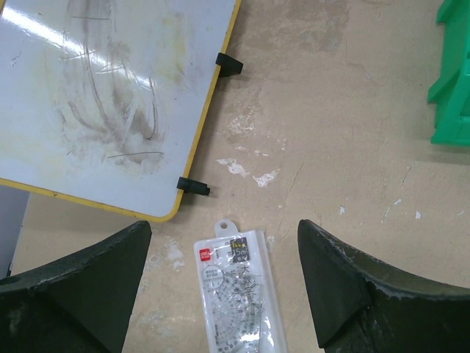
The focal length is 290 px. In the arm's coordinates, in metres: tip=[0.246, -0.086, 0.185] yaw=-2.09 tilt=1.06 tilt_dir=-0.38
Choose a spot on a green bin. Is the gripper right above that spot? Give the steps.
Green bin: pixel (449, 92)
Going straight down, the gripper lands at: (267, 234)
Offset right in the image ≈ 0.172 m
Offset up in the image ≈ 0.122 m
Image right, in the arm's axes = (cos(yaw), sin(yaw)) = (cos(-2.09), sin(-2.09)) = (-0.496, -0.868)
Image up, in the arm's axes = (-sin(yaw), cos(yaw)) = (0.868, -0.496)
Move = offset right × image right + offset up × image up = 0.172 × (-0.496, -0.868) + 0.122 × (0.868, -0.496) = (0.021, -0.210) m
Target = tip + move = (0.246, -0.086) + (0.021, -0.210) = (0.267, -0.296) m
Length of the move = √(0.021² + (-0.210)²) = 0.211 m
Lined up (within 0.02 m)? 0.211 ≥ 0.02, so no
